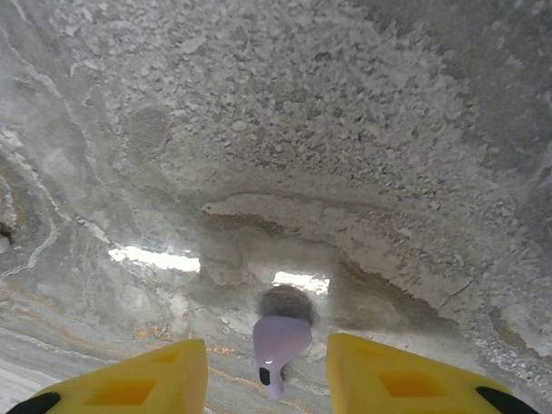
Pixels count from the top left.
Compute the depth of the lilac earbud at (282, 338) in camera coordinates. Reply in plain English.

Looks like 0.098 m.

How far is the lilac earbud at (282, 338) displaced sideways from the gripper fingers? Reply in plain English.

Around 0.005 m right.

